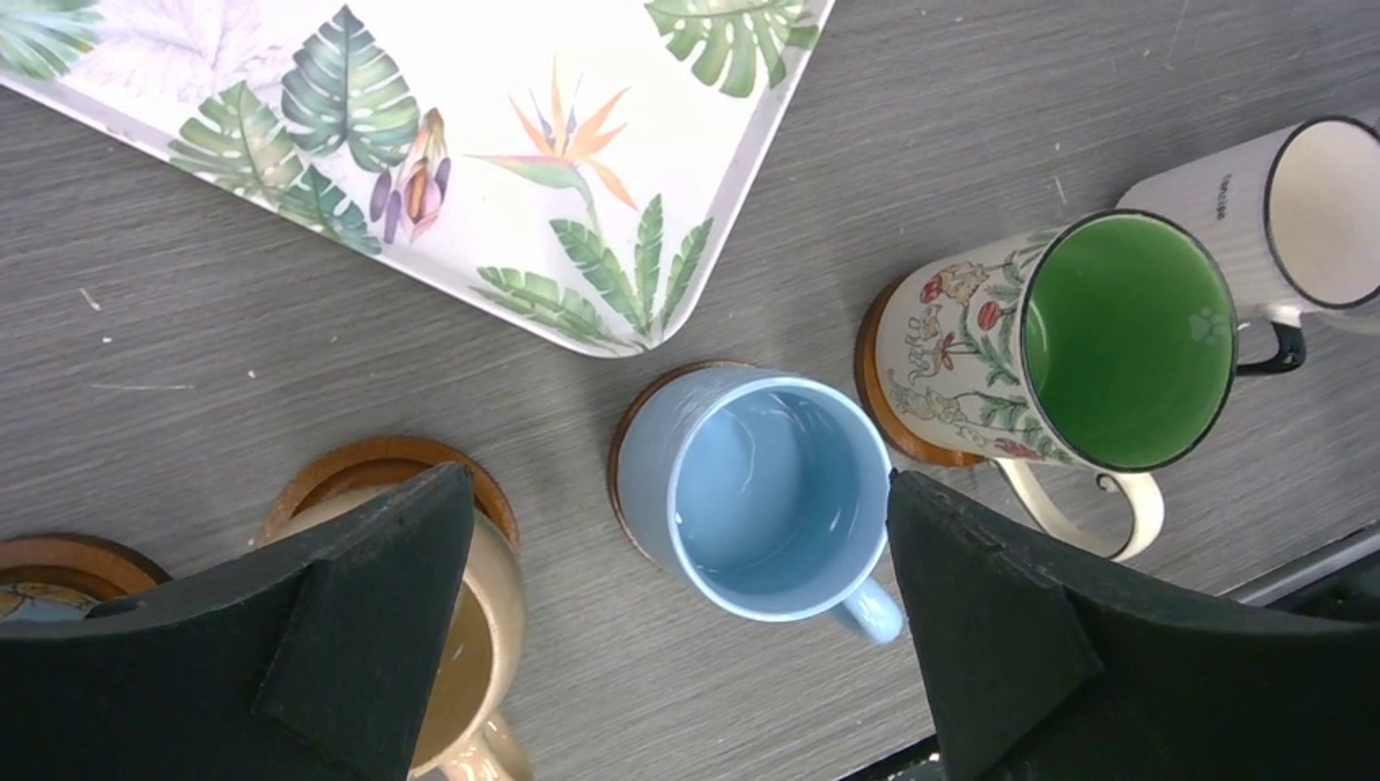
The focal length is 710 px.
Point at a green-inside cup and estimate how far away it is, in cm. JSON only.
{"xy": [1128, 321], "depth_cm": 31.4}
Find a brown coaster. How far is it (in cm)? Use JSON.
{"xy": [903, 440], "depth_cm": 36.7}
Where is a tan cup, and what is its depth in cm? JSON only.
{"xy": [467, 744], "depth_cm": 24.0}
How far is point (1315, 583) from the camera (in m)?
0.440
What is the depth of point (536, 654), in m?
0.333
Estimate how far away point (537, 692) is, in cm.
33.3
